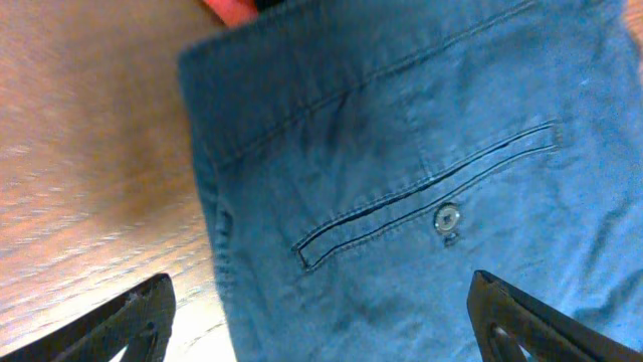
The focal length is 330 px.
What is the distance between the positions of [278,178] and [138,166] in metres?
0.06

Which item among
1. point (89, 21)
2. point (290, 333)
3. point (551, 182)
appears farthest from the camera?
point (551, 182)

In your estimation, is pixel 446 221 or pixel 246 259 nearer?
pixel 246 259

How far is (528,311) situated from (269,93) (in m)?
0.11

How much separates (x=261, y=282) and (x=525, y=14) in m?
0.18

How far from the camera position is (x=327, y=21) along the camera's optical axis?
135mm

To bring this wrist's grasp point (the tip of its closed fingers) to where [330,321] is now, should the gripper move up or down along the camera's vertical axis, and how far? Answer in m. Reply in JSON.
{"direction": "down", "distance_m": 0.035}

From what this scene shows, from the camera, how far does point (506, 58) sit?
0.16m

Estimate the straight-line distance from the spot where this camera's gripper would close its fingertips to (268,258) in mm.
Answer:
57

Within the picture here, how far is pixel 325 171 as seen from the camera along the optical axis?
0.15 m

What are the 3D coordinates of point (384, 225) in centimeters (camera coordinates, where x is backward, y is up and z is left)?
(-15.9, -2.2, -3.2)

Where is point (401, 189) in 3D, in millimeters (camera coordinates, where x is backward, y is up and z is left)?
(-157, -5, -40)

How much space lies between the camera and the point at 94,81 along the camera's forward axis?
4.97 inches

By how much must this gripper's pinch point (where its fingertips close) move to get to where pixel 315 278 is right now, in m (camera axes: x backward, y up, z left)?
(-0.060, -0.012, 0.001)

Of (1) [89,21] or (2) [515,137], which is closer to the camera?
(1) [89,21]

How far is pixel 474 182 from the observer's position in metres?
0.17

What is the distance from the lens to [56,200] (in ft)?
0.41

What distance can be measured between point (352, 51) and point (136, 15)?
8.9cm

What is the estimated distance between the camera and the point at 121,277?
134 millimetres

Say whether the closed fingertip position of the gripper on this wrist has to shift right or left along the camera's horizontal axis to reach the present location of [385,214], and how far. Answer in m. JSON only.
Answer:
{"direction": "right", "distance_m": 0.032}

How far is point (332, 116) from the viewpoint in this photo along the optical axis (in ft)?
0.46

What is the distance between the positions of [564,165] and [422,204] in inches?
3.58

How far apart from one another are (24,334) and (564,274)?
0.27m

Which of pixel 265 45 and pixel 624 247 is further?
pixel 624 247

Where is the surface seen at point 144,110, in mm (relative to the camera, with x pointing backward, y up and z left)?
(-133, 29, 72)

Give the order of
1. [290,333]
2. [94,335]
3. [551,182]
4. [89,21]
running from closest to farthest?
[94,335] < [89,21] < [290,333] < [551,182]

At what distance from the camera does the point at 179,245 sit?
5.59 inches
